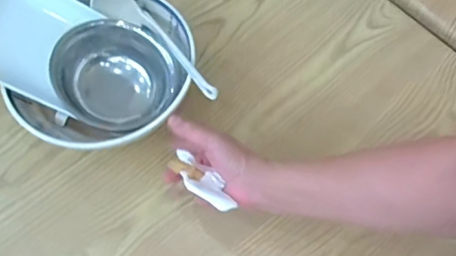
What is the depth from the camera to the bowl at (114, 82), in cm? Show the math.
Edges: (49, 76), (177, 76)
Real size across the line of sight ≈ 14.6 cm
Size in the image = 177 - 49 = 128 px
Focal length ≈ 450 px
Depth = focal length * real size / size in the image = 450 * 14.6 / 128 = 51.3 cm
